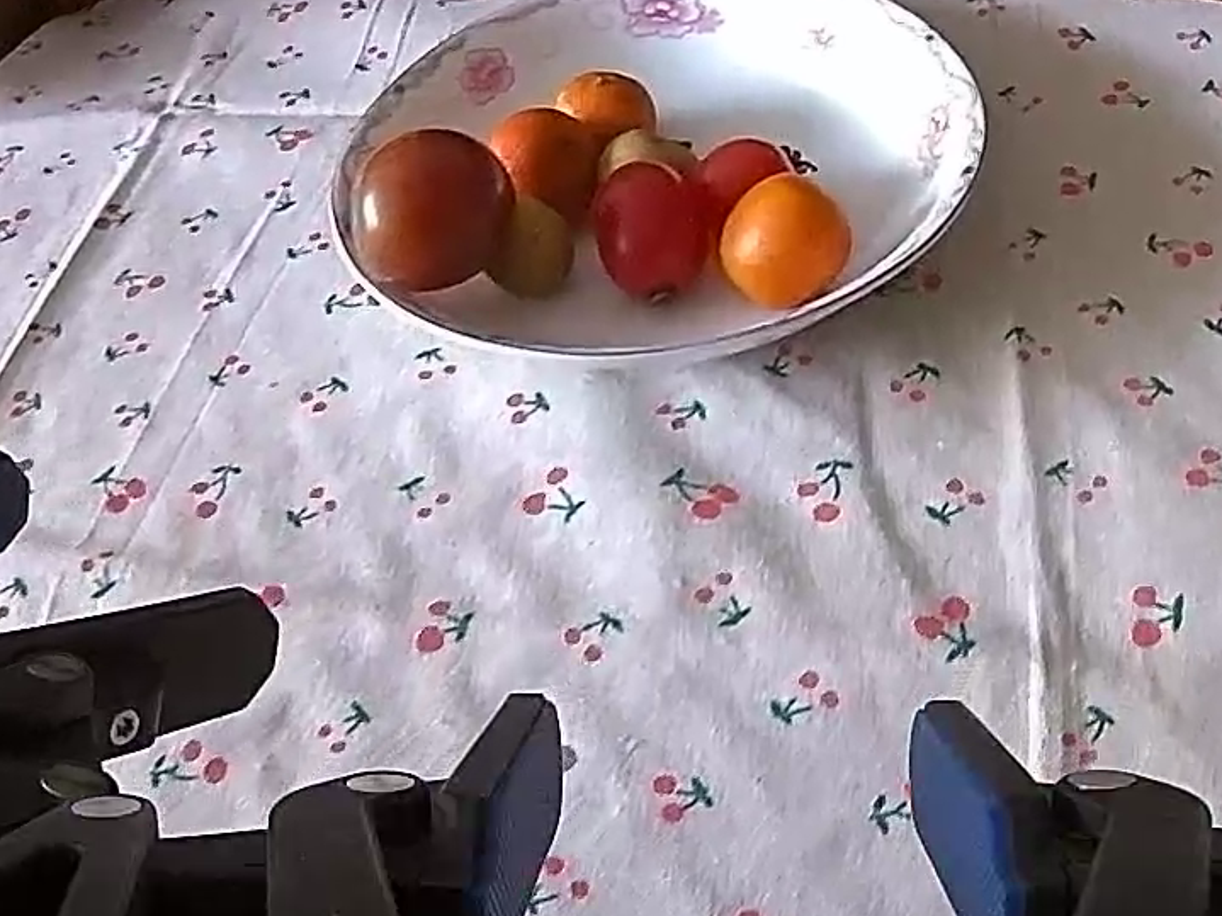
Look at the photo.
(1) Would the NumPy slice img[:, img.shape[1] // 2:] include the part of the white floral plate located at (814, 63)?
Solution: yes
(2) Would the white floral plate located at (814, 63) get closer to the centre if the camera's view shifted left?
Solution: no
